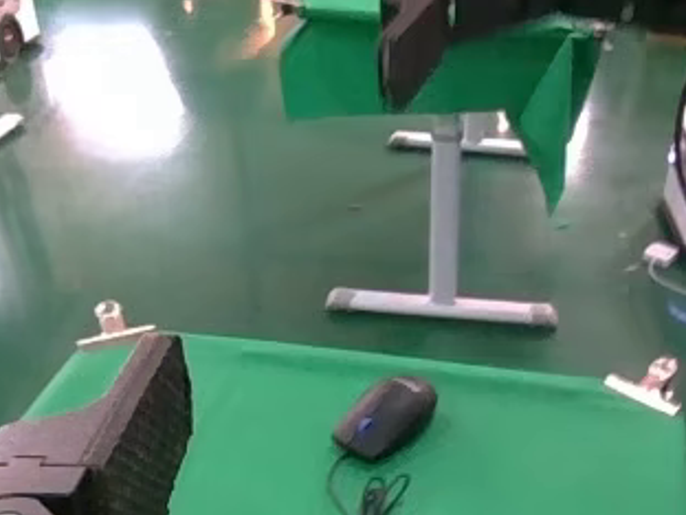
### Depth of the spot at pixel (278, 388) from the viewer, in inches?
32.9 inches

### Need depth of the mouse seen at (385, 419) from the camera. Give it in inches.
30.2 inches

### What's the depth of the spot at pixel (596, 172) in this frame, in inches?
98.6 inches

